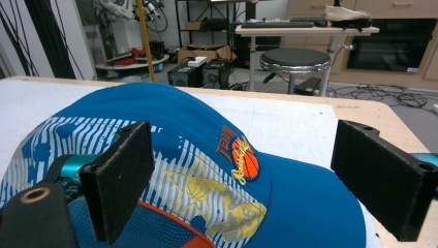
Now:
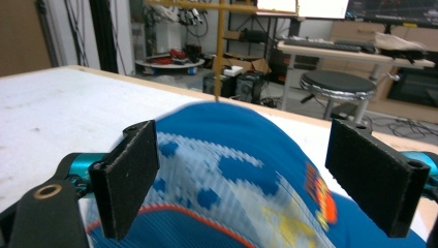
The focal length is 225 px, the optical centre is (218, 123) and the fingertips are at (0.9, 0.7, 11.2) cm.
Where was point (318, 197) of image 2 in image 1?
[235, 157]
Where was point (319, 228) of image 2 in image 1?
[235, 184]
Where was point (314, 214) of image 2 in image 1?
[228, 172]
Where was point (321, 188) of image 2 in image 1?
[241, 148]
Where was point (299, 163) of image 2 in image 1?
[213, 128]
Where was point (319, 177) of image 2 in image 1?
[240, 139]
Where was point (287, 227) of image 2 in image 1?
[195, 185]
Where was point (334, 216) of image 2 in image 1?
[254, 171]
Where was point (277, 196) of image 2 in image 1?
[181, 160]
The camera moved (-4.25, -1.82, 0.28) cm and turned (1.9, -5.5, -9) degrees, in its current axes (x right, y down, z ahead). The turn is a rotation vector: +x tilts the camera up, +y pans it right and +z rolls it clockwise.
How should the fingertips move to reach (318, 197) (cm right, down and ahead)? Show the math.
In image 1: (235, 157)
Lens distortion: small
Corrected for the turn = (235, 157) rotated by (-1.9, 5.5, 9) degrees = (251, 169)
Parallax in x = 251 - 318 = -67 px
Pixels from centre = 251 - 218 = 33 px
Depth = (focal length * move right - pixels from centre * move ahead) / parallax = (225 * (-4.25) - 33 * 0.28) / (-67) = (-956.25 - 9.24) / (-67) = -965.49 / (-67) = 14.4 cm
Right of the camera = (x - centre x) * depth / focal length = (318 - 218) * 14.4 / 225 = 6.4 cm
Down from the camera = (y - centre y) * depth / focal length = (197 - 123) * 14.4 / 225 = 4.7 cm
From the fingertips = (right, down, depth) - fingertips = (6.4, 4.7, 14.4) - (0.9, 0.7, 11.2) = (5.5, 4.0, 3.2) cm
Between the fingers? no
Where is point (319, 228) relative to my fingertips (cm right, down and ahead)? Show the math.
In image 1: (235, 184)
Lens distortion: small
Corrected for the turn = (235, 184) rotated by (-1.9, 5.5, 9) degrees = (247, 196)
Parallax in x = 247 - 319 = -72 px
Pixels from centre = 247 - 218 = 29 px
Depth = (focal length * move right - pixels from centre * move ahead) / parallax = (225 * (-4.25) - 29 * 0.28) / (-72) = (-956.25 - 8.12) / (-72) = -964.37 / (-72) = 13.4 cm
Right of the camera = (x - centre x) * depth / focal length = (319 - 218) * 13.4 / 225 = 6.0 cm
Down from the camera = (y - centre y) * depth / focal length = (228 - 123) * 13.4 / 225 = 6.3 cm
From the fingertips = (right, down, depth) - fingertips = (6.0, 6.3, 13.4) - (0.9, 0.7, 11.2) = (5.1, 5.6, 2.2) cm
Between the fingers? no
